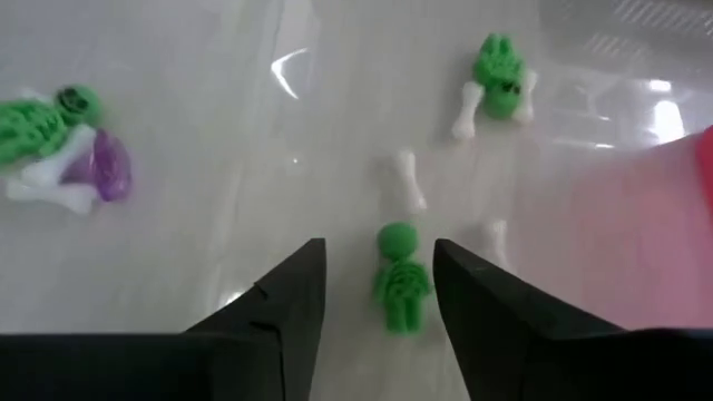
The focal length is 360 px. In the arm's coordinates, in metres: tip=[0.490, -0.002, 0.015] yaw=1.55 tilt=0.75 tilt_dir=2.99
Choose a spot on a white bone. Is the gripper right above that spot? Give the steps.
White bone: at (407, 182)
Going straight down, the gripper lands at: (384, 266)
Error right in the picture: about 0.009 m
Error up in the picture: about 0.030 m
Picture right, in the arm's axes = (cos(yaw), sin(yaw)) = (cos(1.55), sin(1.55)) = (0.021, 1.000)
Picture up, in the arm's axes = (-sin(yaw), cos(yaw)) = (-1.000, 0.021)
Move = error right * picture right + error up * picture up = 0.009 * (0.021, 1.000) + 0.030 * (-1.000, 0.021) = (-0.030, 0.010) m
Goal = tip + move = (0.490, -0.002) + (-0.030, 0.010) = (0.460, 0.008) m
Distance to move = sqrt((-0.030)^2 + 0.010^2) = 0.032 m
Lined up (within 0.02 m)? 0.032 >= 0.02, so no
